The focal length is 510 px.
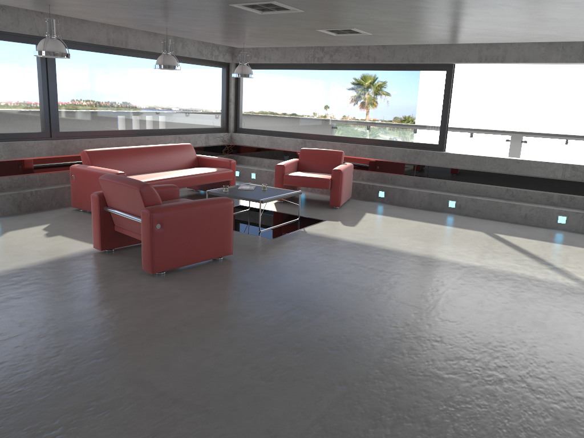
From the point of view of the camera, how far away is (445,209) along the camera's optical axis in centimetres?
857

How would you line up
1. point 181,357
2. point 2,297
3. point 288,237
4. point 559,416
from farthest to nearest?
point 288,237 > point 2,297 > point 181,357 > point 559,416

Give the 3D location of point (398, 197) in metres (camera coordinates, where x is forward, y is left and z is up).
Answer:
(8.98, -1.90, 0.39)

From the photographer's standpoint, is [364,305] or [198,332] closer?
[198,332]

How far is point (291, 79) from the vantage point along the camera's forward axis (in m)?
10.4

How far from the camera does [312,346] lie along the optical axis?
363 cm

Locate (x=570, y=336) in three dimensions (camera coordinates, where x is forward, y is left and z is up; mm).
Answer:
(3997, -2202, -926)

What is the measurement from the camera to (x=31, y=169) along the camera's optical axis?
24.5 feet

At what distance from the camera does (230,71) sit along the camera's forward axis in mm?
10965

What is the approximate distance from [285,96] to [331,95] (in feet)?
3.56

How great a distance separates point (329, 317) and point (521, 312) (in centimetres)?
172

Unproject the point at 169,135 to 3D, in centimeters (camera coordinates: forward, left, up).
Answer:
(974, 237, 161)

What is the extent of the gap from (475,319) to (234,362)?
212 centimetres

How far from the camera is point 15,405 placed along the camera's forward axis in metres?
2.80

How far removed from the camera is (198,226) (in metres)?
5.10

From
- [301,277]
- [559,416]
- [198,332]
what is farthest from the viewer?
[301,277]

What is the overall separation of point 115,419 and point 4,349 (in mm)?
1207

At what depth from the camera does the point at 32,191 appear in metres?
7.20

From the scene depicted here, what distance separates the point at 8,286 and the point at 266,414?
116 inches

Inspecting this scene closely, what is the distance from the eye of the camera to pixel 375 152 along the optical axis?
949 centimetres

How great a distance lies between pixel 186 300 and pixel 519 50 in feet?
21.8

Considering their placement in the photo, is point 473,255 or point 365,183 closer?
point 473,255

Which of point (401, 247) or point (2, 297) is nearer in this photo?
point (2, 297)
